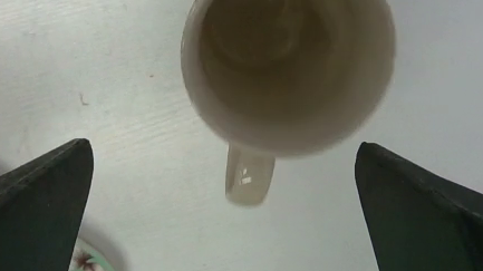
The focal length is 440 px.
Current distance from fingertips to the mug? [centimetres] 17.6 cm
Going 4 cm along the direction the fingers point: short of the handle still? no
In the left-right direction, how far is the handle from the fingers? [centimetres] right 1.2 cm
